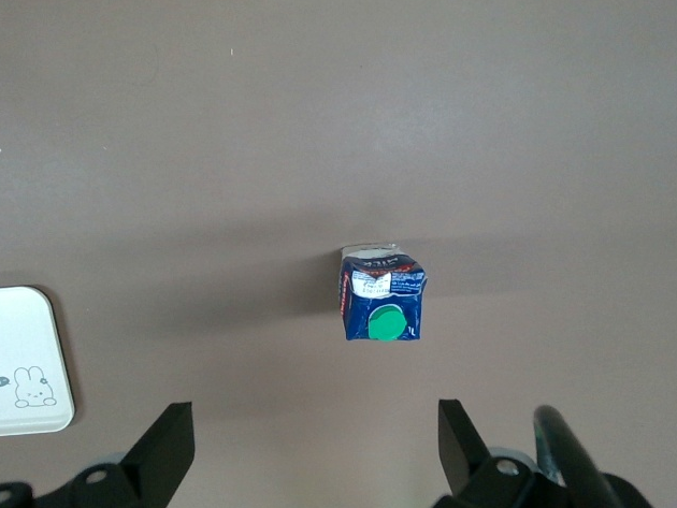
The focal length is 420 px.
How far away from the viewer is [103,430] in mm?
618

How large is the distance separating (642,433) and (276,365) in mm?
552

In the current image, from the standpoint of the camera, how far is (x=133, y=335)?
587 millimetres

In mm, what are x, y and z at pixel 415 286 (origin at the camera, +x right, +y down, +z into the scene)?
(66, 28, 360)

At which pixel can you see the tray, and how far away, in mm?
(28, 330), 577 mm

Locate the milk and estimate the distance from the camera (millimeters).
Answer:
(378,296), 359 millimeters

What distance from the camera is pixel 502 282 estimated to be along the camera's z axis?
0.564 metres

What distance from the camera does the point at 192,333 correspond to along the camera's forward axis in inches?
23.05

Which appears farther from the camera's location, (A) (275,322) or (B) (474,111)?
(A) (275,322)

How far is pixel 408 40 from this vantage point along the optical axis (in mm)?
504

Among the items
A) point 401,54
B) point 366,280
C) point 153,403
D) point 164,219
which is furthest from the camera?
point 153,403

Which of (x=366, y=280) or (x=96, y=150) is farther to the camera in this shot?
(x=96, y=150)

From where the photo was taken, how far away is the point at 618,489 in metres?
0.096

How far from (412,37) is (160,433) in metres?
0.514

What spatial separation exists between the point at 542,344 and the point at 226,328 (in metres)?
0.446

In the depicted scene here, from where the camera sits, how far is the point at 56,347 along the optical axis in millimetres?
581

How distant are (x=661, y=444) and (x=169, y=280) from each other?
0.759 meters

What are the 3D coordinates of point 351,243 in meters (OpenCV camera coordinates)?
(0.018, -0.014, 0.556)

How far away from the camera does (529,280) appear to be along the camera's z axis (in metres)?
0.563
